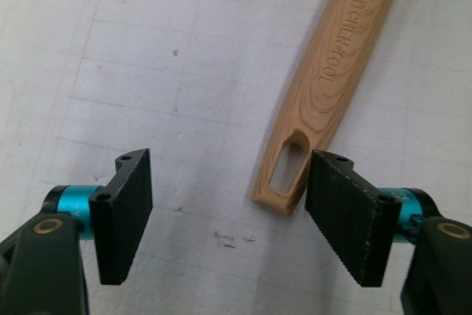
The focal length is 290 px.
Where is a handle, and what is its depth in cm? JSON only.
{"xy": [333, 62], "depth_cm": 10.6}
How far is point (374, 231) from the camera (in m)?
0.062
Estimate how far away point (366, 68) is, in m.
0.119
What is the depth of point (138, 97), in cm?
12.4
